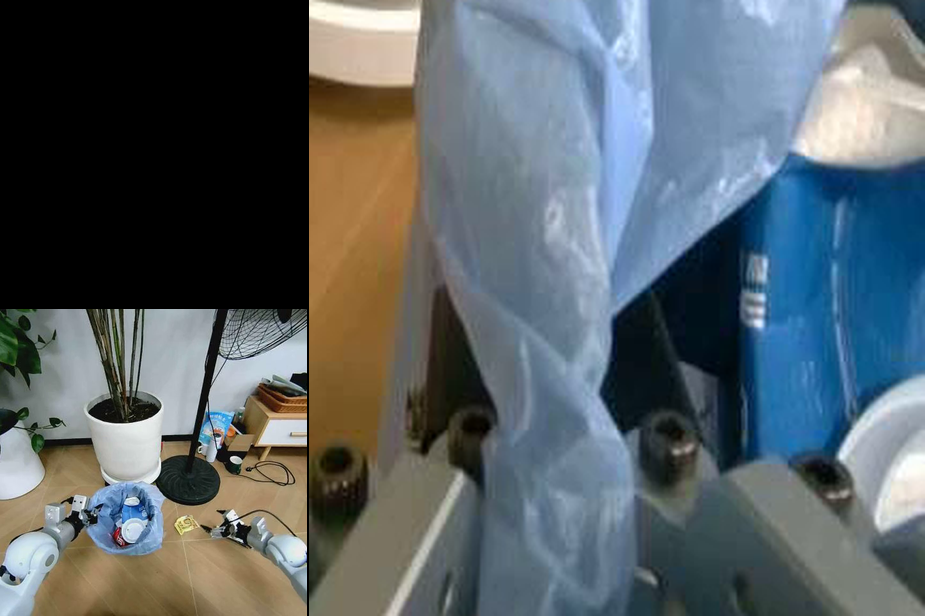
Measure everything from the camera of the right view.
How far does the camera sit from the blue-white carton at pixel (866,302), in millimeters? 205 millimeters from the camera.
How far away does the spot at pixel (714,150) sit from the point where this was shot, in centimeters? Estimated at 12 centimeters.
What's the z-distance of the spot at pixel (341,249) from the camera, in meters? 0.51 meters.
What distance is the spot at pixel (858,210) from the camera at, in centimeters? Maybe 19 centimeters.
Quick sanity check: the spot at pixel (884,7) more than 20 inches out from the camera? no
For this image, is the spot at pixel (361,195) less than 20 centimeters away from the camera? no
